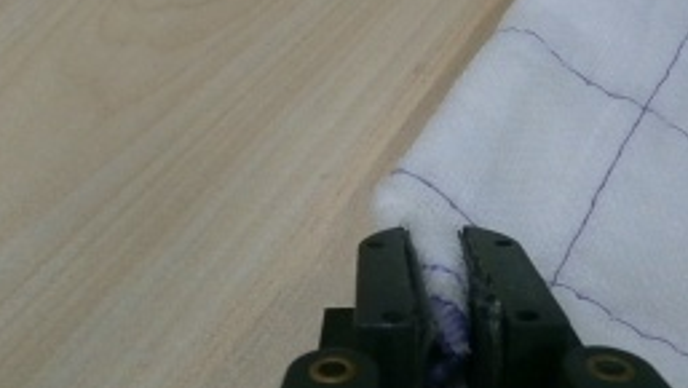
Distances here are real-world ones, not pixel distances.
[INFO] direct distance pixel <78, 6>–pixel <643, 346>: 152 millimetres
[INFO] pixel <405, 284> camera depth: 81 millimetres
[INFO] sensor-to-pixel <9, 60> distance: 148 millimetres
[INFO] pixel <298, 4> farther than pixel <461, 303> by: 66 millimetres
